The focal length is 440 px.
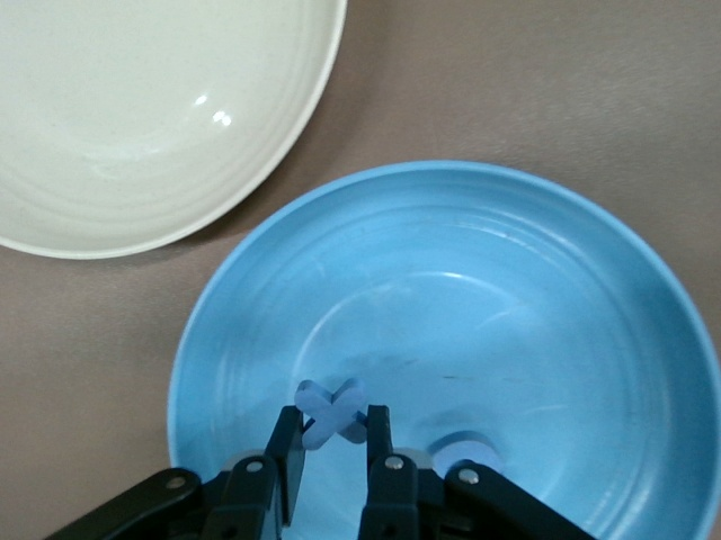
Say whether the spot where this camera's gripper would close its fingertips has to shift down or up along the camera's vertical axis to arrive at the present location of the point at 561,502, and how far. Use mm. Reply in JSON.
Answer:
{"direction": "down", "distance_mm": 34}

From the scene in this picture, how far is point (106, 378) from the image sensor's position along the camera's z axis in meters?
0.20

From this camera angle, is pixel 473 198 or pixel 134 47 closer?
pixel 473 198

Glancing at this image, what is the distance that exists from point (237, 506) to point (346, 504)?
10.6 cm

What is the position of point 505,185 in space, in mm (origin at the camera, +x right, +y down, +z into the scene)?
(49, -30, 151)

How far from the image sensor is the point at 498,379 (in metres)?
0.18

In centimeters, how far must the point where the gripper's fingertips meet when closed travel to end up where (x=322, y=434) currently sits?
1.4

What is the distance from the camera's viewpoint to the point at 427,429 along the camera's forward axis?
0.18 meters

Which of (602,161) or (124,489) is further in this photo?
(124,489)

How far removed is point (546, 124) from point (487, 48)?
0.04 metres

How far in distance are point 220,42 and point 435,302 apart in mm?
137

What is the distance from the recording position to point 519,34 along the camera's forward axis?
168 millimetres

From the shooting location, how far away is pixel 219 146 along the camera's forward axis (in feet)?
0.58

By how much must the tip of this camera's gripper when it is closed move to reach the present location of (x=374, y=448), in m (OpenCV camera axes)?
(0.014, -0.008, -0.037)

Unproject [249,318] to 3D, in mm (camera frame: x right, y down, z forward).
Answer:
(-46, 19, 176)

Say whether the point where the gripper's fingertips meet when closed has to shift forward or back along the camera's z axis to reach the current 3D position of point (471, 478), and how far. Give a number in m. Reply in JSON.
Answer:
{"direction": "back", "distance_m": 0.058}

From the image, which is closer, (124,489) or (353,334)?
(353,334)

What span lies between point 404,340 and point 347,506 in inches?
3.03

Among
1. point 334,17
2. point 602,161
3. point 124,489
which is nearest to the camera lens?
point 334,17

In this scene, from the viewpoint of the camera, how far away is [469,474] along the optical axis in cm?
10.8

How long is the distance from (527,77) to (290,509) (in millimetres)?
175

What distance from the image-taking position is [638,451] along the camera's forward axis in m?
0.17

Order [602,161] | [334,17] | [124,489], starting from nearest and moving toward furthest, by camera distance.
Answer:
[334,17], [602,161], [124,489]

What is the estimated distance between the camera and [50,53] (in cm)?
18.3

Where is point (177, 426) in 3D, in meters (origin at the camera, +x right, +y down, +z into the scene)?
(-0.072, 0.060, 0.168)

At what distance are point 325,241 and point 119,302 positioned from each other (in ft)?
0.32

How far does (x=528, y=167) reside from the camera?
0.566 feet
